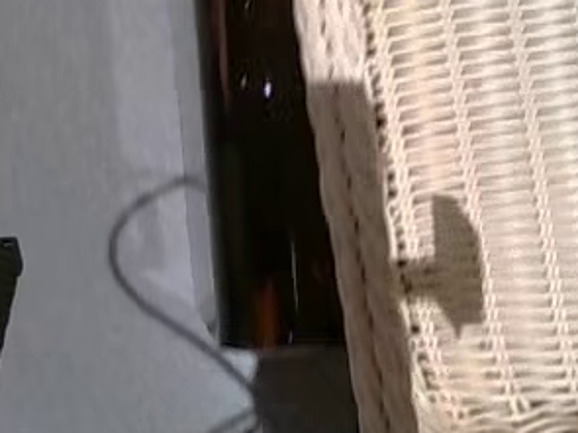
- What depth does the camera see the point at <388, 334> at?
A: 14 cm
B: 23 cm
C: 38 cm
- B
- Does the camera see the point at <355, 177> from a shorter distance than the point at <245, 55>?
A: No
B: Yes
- B
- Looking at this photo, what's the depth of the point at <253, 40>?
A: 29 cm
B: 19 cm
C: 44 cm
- A
